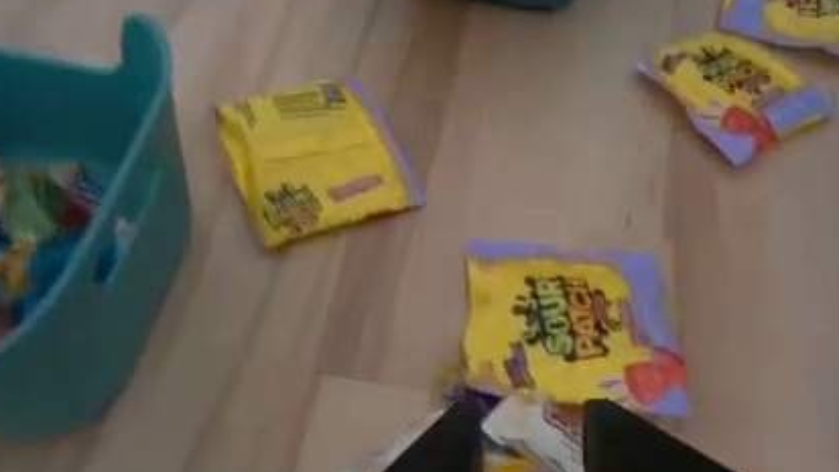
width of the yellow packet at [317, 161]? Reply in plain English. The yellow packet at [317, 161] is roughly 7.2 cm across.
